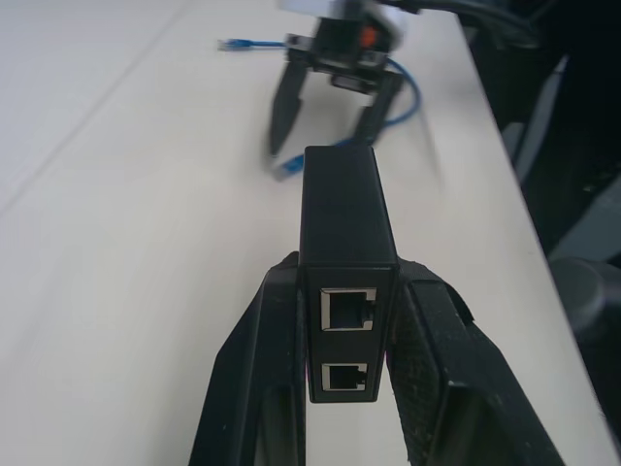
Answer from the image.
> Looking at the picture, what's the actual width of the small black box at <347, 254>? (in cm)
A grasp on the small black box at <347, 254> requires a jaw opening of about 1.8 centimetres.
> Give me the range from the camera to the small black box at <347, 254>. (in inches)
The small black box at <347, 254> has a depth from the camera of 3.0 inches.
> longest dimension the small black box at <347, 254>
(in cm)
The overall length of the small black box at <347, 254> works out to 7.1 centimetres.
